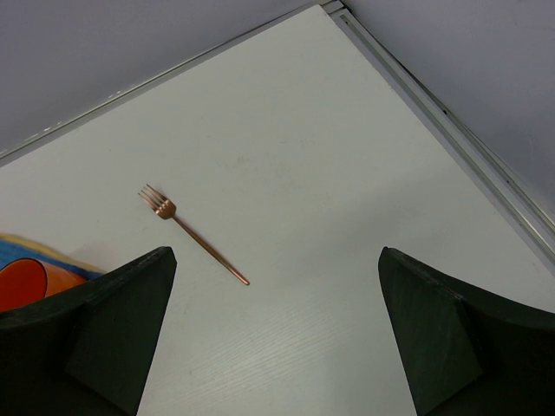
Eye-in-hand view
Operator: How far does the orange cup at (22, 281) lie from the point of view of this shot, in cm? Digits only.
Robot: 42.3
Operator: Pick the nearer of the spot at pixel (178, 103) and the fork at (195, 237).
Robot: fork at (195, 237)
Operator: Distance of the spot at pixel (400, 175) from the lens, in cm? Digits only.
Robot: 43.1
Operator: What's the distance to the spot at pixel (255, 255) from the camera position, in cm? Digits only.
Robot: 43.1
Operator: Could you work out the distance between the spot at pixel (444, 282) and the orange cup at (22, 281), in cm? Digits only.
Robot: 49.5
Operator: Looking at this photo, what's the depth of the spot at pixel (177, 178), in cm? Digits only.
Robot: 51.1
